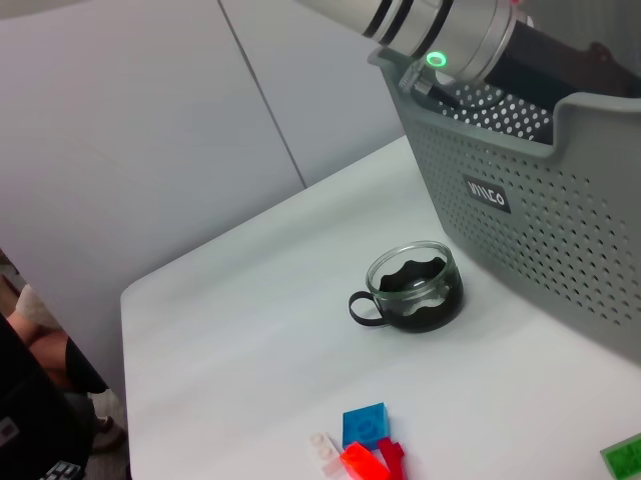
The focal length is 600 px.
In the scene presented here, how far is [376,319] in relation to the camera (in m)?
0.532

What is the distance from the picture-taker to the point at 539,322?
45.6cm

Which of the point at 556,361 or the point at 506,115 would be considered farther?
the point at 506,115

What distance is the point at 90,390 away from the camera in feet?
4.821

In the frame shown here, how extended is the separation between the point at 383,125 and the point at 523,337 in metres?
0.503

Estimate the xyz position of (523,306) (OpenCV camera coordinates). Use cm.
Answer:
(15.3, 4.9, 47.6)

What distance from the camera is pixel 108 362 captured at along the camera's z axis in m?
0.876

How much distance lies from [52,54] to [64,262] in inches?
10.37

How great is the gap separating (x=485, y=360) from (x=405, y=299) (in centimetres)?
7.7

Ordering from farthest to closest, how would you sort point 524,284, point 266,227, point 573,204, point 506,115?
point 266,227 > point 506,115 > point 524,284 > point 573,204

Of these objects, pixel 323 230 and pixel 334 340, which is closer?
pixel 334 340

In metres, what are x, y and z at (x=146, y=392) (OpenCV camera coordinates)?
(-0.175, 0.145, 0.595)

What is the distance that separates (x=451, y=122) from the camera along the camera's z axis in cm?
43.2

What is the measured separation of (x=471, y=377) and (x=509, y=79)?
0.207 metres

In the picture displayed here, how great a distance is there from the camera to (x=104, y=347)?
0.865m

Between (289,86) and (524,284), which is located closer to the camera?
(524,284)

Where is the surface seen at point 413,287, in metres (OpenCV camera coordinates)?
(0.074, 0.038, 0.518)

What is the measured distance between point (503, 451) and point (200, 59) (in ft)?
1.940

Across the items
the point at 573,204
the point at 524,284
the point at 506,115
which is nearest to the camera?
the point at 573,204

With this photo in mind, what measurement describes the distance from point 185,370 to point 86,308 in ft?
1.001

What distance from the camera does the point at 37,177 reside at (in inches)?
29.64

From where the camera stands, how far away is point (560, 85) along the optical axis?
38.0 centimetres

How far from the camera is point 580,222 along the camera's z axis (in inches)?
13.80
